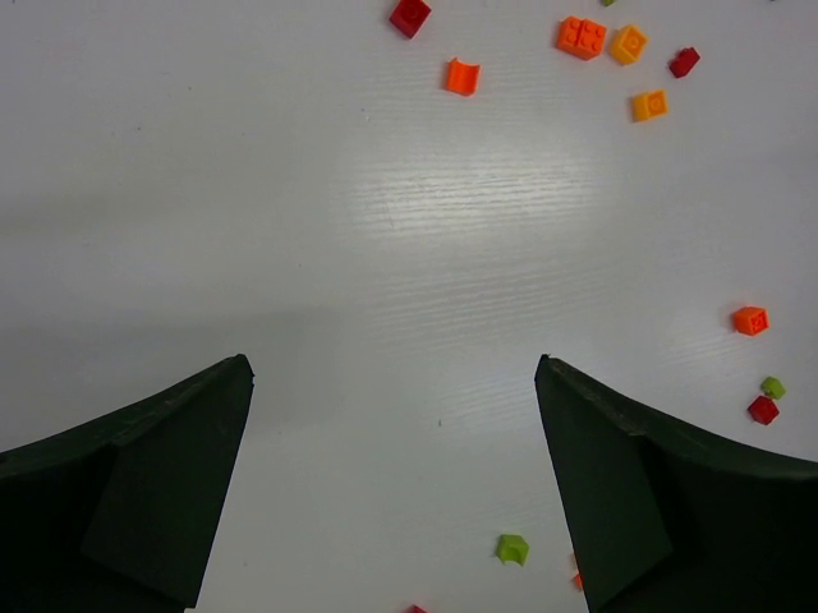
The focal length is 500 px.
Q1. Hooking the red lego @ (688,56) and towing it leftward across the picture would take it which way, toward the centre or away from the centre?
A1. Toward the centre

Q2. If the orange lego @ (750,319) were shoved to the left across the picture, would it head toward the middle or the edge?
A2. The middle

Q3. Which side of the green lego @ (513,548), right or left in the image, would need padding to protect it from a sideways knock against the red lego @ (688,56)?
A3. Right

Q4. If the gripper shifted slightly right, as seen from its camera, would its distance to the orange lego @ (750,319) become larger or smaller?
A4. Smaller

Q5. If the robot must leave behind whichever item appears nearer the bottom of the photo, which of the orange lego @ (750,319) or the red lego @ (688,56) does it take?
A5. The red lego

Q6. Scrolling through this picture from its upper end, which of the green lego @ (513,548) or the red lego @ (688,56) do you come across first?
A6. The red lego

